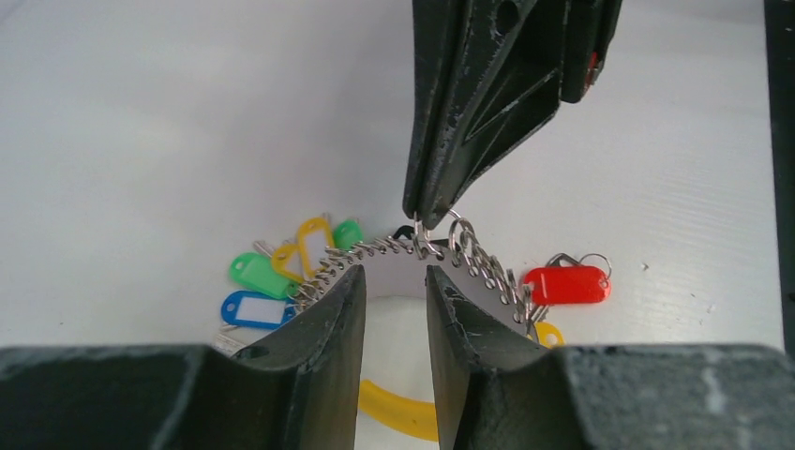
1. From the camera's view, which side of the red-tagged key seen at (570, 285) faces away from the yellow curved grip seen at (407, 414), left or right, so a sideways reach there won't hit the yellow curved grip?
right
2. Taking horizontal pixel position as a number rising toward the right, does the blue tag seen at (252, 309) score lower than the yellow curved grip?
yes
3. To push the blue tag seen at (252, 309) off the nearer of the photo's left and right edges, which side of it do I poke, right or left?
right
